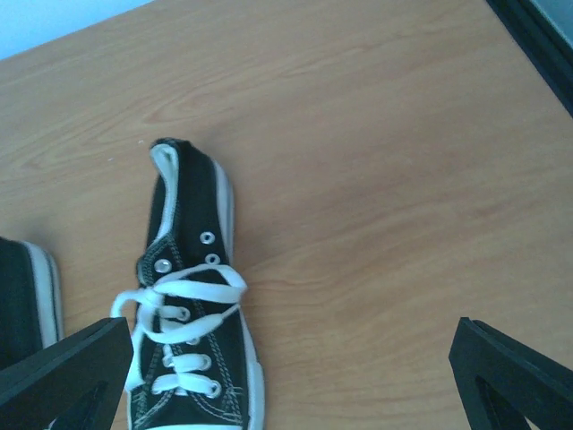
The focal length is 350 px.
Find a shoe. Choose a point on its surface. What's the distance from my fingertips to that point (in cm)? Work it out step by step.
Where the fingertips would meet: at (290, 338), depth: about 9.5 cm
Shoe: at (195, 372), depth: about 21.1 cm
Forward = object depth - fingertip depth = 21.1 - 9.5 = 11.6 cm
Right of the fingertips: about -5.6 cm
Down from the fingertips: about 6.2 cm
Straight-line distance = sqrt(forward^2 + right^2 + down^2) = sqrt(11.6^2 + (-5.6)^2 + 6.2^2) = 14.3 cm
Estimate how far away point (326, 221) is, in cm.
27.8
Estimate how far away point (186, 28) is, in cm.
40.7
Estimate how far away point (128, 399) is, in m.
0.23
